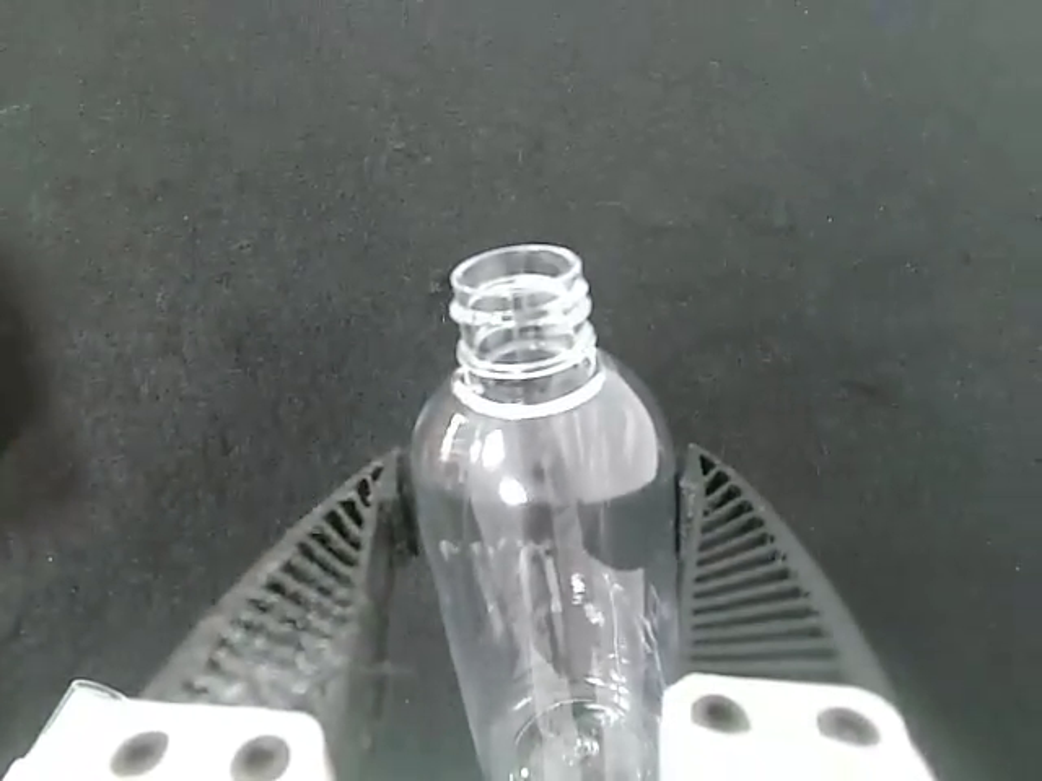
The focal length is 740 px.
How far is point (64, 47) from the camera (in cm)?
31.9
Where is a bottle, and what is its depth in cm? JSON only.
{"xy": [544, 480], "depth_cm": 11.1}
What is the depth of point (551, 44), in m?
0.301
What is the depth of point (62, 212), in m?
0.290
